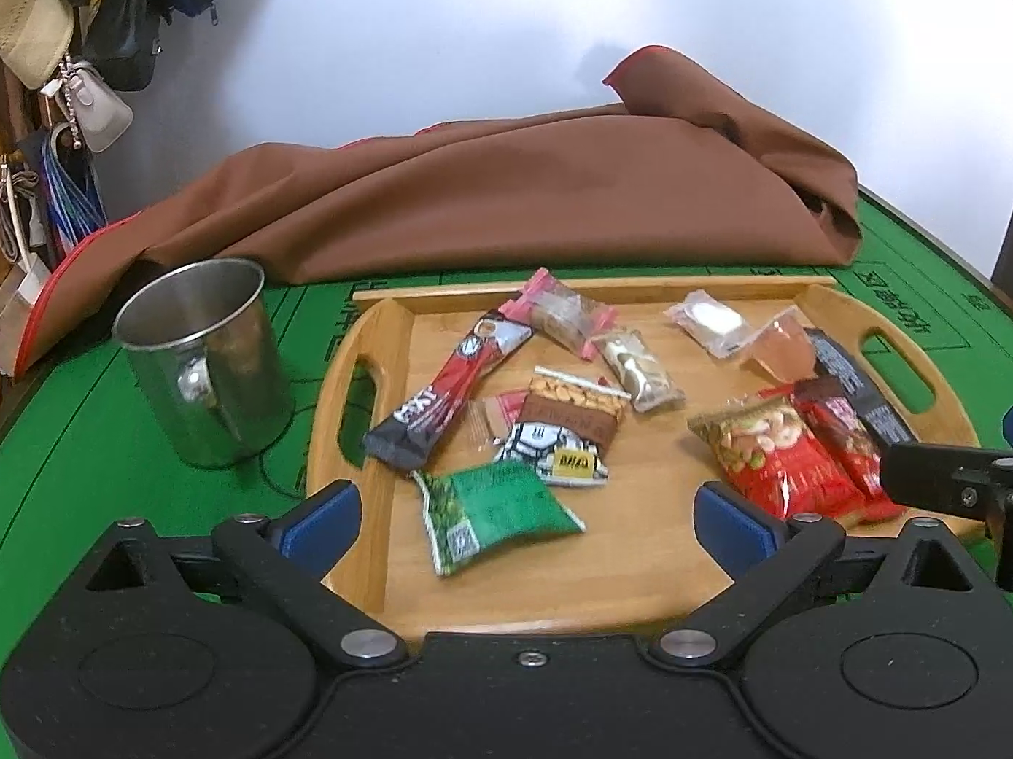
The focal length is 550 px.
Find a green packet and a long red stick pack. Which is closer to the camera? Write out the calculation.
Green packet: pixel (495, 514), depth ≈ 21.9 cm
Long red stick pack: pixel (453, 389), depth ≈ 29.1 cm
Comparison: 21.9 < 29.1
Answer: green packet
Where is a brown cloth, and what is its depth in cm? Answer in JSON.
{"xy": [506, 193], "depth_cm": 46.6}
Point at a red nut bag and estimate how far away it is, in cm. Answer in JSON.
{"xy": [767, 456], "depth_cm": 22.4}
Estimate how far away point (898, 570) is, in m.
0.068
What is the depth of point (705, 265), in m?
0.467
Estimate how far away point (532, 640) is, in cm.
6.2
